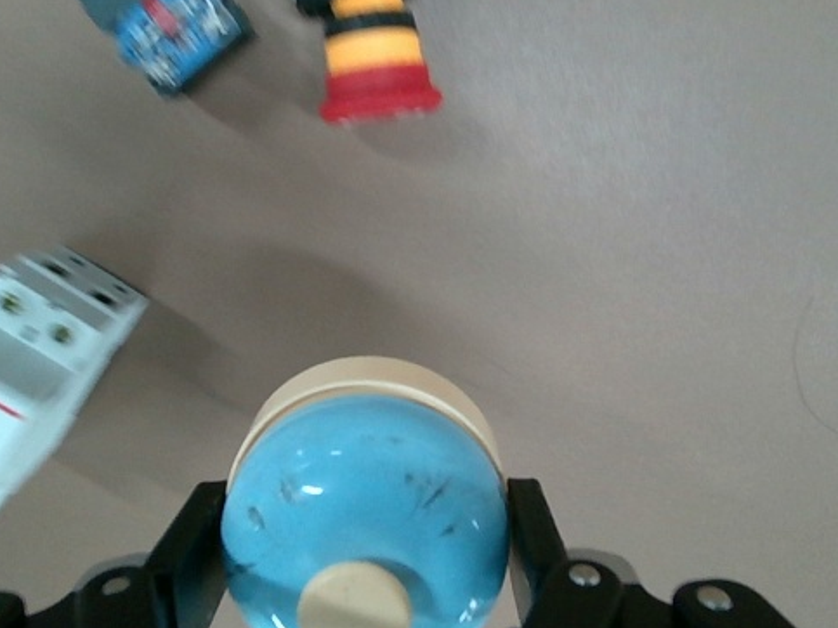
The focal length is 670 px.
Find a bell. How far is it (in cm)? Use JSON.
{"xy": [365, 510], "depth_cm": 12.1}
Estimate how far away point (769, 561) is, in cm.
27.1
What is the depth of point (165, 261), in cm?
23.9
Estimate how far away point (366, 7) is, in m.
0.194
